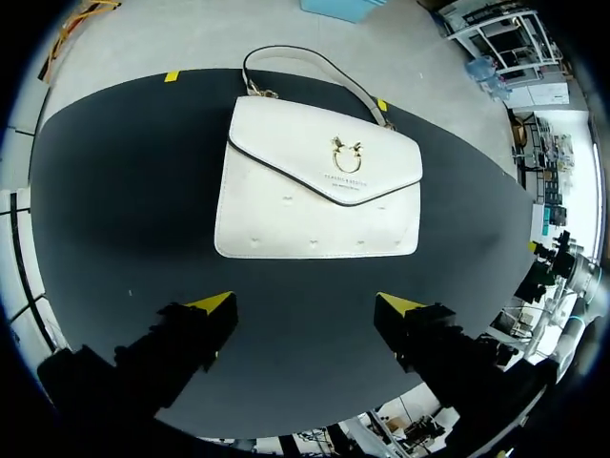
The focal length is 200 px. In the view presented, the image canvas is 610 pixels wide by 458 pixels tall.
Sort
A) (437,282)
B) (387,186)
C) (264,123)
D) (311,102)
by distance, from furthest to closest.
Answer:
(437,282) > (311,102) > (387,186) > (264,123)

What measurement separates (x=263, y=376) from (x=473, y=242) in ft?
1.631

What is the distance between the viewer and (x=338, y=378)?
276 millimetres

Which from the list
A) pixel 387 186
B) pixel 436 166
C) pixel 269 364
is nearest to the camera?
pixel 387 186

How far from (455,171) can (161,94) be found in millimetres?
466

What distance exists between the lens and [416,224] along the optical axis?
0.193 m

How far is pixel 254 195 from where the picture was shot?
0.462 feet

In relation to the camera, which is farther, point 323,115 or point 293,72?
point 293,72

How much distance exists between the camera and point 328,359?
25.9cm

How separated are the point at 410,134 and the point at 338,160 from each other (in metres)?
0.180

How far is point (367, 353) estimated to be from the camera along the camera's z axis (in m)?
0.283

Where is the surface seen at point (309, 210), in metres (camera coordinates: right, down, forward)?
(0.003, -0.013, 0.155)

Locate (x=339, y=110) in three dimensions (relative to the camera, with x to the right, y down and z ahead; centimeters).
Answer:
(4.2, -13.9, 21.0)

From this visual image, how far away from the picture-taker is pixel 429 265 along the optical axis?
0.295 metres

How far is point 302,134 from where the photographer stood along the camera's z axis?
0.144 m

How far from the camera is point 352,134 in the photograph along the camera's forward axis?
0.157 metres

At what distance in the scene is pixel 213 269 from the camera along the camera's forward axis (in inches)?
7.63

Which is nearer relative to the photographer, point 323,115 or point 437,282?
point 323,115

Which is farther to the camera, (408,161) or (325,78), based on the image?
(325,78)

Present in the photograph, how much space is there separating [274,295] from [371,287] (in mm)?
132

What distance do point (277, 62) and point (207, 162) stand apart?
0.144m

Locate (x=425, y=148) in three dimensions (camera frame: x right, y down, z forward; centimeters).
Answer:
(18.9, -12.3, 25.9)

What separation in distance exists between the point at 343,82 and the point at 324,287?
258 millimetres
